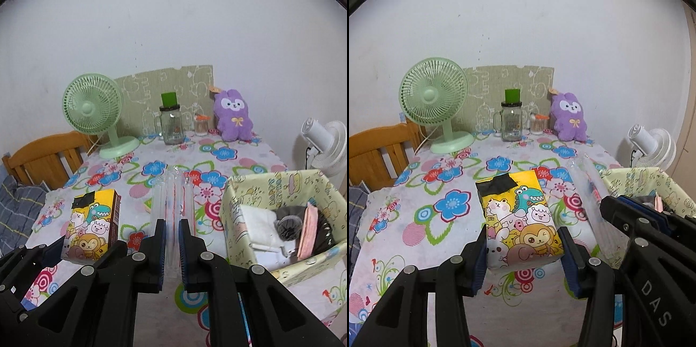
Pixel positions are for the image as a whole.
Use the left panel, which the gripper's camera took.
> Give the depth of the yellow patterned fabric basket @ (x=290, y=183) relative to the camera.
23.1 centimetres
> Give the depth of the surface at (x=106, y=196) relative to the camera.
15.4 centimetres
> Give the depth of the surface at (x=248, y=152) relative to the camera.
49.5 centimetres
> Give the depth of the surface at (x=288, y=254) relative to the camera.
19.0 centimetres
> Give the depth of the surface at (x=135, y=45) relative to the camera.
50.9 centimetres
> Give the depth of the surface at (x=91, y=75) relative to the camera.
39.6 centimetres
